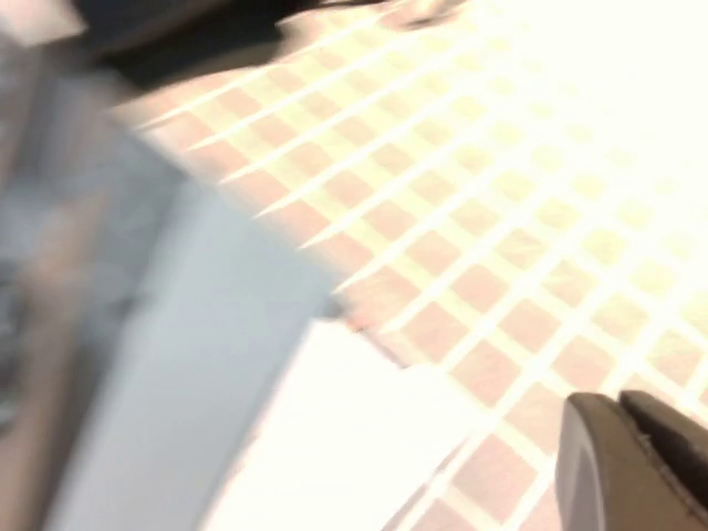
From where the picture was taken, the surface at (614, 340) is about forty-five centimetres away.
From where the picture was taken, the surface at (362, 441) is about thirty-five centimetres away.
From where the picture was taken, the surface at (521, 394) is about forty-one centimetres away.
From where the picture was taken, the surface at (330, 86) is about fifty-eight centimetres away.
